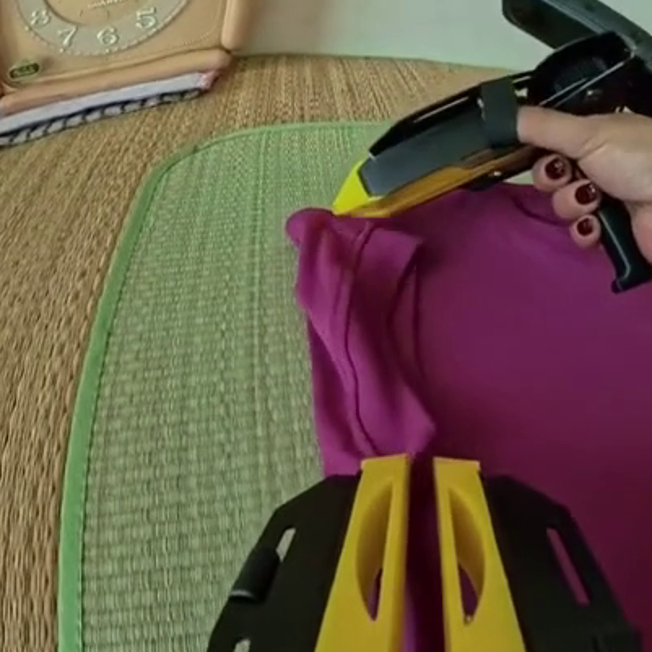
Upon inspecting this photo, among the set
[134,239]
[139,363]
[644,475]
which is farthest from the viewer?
[134,239]

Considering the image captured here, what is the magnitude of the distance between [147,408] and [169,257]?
156 millimetres

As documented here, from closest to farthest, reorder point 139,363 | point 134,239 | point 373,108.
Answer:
point 139,363 < point 134,239 < point 373,108

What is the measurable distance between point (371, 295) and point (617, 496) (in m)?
0.218

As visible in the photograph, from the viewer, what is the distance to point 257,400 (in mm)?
295

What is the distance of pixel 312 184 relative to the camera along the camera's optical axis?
47.9 centimetres

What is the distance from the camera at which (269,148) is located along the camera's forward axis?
1.757 ft

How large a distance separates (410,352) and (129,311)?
21.8cm

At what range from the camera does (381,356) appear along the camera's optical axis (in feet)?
0.951

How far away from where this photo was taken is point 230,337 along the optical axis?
33.4 cm

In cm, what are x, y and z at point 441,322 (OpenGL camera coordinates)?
(8.3, 0.4, -33.3)

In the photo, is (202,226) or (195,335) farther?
(202,226)

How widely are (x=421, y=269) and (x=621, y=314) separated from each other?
7.03 inches

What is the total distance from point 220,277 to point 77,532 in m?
0.218

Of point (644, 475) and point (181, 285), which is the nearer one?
point (644, 475)

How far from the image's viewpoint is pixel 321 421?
270 millimetres

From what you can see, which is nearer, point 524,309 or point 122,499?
point 122,499

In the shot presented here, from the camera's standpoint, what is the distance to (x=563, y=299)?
35.8 cm

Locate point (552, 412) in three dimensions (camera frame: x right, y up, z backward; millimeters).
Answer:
(150, -52, -281)

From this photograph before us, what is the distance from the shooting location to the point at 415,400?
0.886 feet

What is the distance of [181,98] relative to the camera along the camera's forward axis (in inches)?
26.05

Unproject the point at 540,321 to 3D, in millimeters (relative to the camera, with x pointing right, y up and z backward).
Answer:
(165, 11, -339)

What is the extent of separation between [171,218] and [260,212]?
0.280ft
